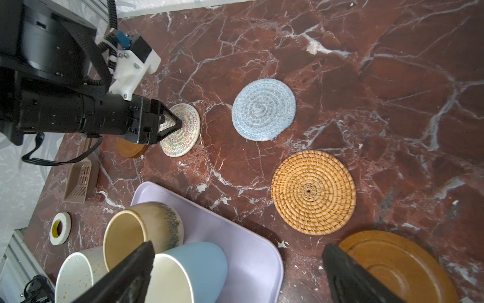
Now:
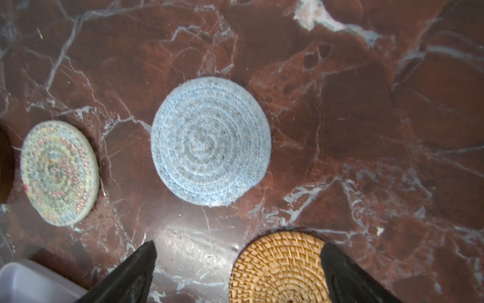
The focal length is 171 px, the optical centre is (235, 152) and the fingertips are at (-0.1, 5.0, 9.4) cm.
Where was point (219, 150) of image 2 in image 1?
[268, 111]
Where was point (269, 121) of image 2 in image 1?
[295, 95]
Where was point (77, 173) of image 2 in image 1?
[189, 129]
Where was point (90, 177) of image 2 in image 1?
[195, 131]
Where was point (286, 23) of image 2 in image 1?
[302, 53]
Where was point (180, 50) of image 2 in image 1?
[249, 69]
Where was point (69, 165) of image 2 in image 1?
[186, 125]
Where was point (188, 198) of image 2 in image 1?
[249, 137]
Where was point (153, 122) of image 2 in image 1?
[233, 102]
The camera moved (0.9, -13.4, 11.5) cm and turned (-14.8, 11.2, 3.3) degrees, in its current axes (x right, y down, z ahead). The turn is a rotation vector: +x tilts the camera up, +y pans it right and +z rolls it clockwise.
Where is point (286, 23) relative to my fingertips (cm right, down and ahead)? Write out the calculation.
Match in image 1: (302, 53)
Lens distortion: small, but non-square pixels can throw off triangulation
Depth by eye ~ 13.7 cm
Right of the camera ~ 4.1 cm
Down from the camera ~ -9.6 cm
Offset = (right, down, depth) - fingertips = (4.1, -9.6, 13.7) - (-0.1, 5.0, 9.4) = (4.2, -14.6, 4.3) cm
Between the fingers? no
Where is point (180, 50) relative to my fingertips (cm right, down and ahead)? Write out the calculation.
Match in image 1: (249, 69)
Lens distortion: small, but non-square pixels can throw off triangulation
Depth by eye ~ 15.6 cm
Right of the camera ~ -5.0 cm
Down from the camera ~ -8.7 cm
Offset = (right, down, depth) - fingertips = (-5.0, -8.7, 15.6) - (-0.1, 5.0, 9.4) = (-4.9, -13.7, 6.2) cm
Between the fingers? no
